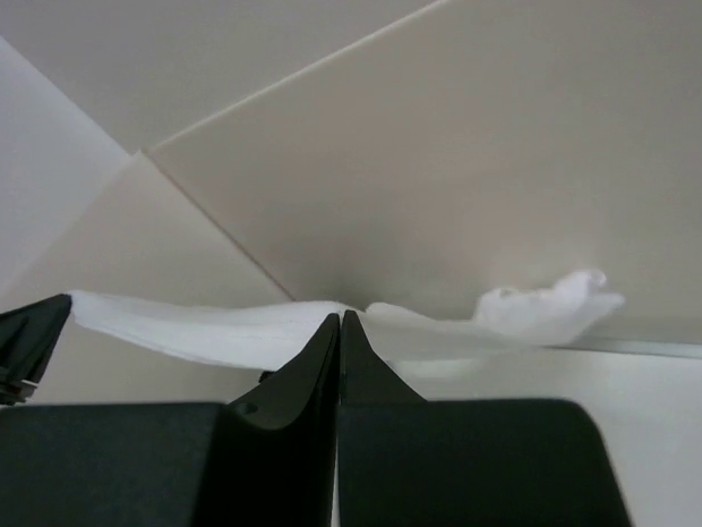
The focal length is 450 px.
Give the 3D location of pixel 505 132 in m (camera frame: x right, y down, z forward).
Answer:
(0.160, -0.136, 0.458)

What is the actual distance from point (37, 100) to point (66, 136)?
0.227ft

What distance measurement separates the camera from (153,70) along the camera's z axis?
64.1cm

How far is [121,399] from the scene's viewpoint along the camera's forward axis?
0.80m

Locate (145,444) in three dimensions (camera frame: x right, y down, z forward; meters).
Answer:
(-0.015, 0.013, 0.032)

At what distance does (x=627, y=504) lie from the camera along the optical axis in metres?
0.53

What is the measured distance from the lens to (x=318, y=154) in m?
0.62

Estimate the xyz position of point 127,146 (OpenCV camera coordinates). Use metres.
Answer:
(-0.423, -0.220, 0.842)

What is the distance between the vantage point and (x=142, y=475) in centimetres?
3.1

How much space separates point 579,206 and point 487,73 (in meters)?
0.19

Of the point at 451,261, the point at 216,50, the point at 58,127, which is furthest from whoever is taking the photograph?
the point at 58,127

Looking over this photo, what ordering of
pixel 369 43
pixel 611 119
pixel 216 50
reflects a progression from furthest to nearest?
1. pixel 216 50
2. pixel 369 43
3. pixel 611 119

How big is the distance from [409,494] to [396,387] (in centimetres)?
5.7

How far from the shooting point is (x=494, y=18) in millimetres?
379

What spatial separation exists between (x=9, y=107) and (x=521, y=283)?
0.88m

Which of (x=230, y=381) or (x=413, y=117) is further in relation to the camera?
(x=230, y=381)

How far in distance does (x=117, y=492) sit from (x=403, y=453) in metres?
0.02

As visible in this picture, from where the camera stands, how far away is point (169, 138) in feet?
2.47

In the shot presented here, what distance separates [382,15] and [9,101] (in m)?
0.68

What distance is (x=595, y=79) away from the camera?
0.38 m

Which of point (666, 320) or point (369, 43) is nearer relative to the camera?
point (369, 43)

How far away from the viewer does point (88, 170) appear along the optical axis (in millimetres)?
823

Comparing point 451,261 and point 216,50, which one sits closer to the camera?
point 216,50
